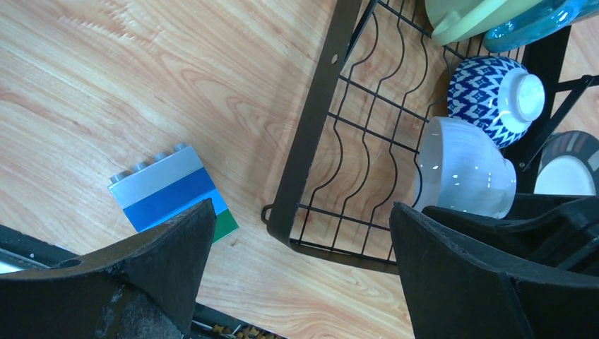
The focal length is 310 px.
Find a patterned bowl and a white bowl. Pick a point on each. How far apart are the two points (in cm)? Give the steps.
Patterned bowl: pixel (496, 95), depth ≈ 31.3 cm
White bowl: pixel (468, 176), depth ≈ 22.5 cm
Gap across the image ≈ 11.2 cm
Depth gap = 31.3 - 22.5 = 8.8 cm
Total distance = √(gap across the image² + depth gap²) = √(11.2² + 8.8²) = 14.2 cm
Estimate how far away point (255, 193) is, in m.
0.284
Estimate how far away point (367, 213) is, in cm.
33.5
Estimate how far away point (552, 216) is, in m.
0.131
